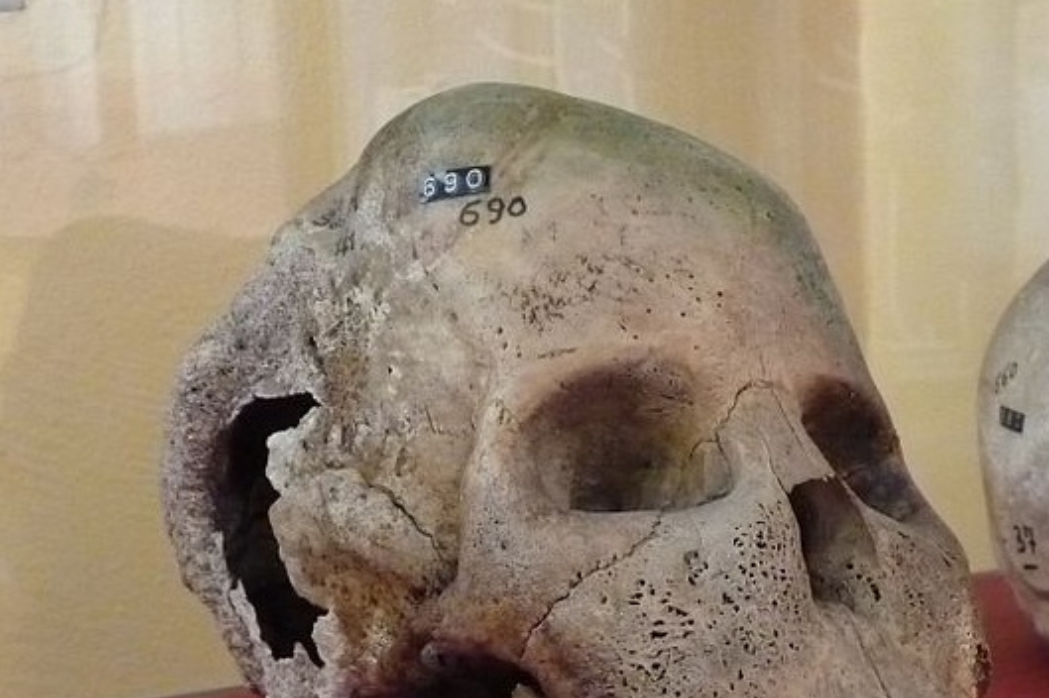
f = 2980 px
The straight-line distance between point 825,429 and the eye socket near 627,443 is 55 mm.
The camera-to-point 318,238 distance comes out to 721 mm.
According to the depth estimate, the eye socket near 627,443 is 680 mm from the camera.
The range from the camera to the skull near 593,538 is 644 mm.
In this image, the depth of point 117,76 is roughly 882 mm.
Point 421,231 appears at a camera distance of 688 mm.
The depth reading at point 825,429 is 708 mm.
